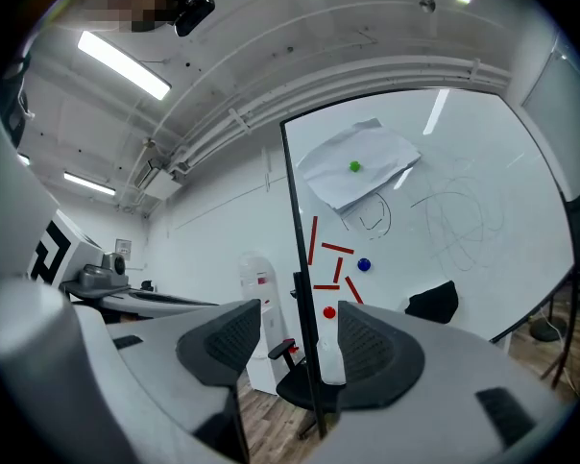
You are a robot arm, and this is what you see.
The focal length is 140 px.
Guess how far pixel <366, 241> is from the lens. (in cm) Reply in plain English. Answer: The camera sees pixel <366, 241> at a depth of 31.8 cm.
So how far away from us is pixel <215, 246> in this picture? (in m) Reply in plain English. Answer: The distance from the camera to pixel <215, 246> is 1.839 m.
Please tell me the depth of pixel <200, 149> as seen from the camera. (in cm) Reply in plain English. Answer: Along the camera's viewing axis, pixel <200, 149> is 175.2 cm out.
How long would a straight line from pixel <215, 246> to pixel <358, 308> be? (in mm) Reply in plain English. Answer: Pixel <215, 246> and pixel <358, 308> are 2057 mm apart.
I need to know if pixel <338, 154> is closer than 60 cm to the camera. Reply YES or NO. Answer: YES
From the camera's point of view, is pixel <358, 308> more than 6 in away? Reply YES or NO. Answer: NO
